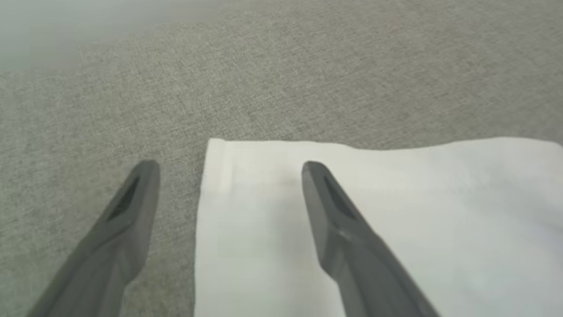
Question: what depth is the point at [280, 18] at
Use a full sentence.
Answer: The range from the camera to the point at [280, 18] is 0.186 m.

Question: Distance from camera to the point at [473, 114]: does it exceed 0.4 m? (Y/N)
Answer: N

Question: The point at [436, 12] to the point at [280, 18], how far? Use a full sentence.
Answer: In the real scene, the point at [436, 12] and the point at [280, 18] are separated by 0.090 m, point to point.

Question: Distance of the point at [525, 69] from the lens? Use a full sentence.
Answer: In this image, the depth of the point at [525, 69] is roughly 0.192 m.

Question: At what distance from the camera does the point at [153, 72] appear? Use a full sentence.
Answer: Relative to the camera, the point at [153, 72] sits at a depth of 0.152 m.

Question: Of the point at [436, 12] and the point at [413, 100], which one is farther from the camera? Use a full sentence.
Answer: Between the point at [436, 12] and the point at [413, 100], the one that lies farther from the camera is the point at [436, 12].

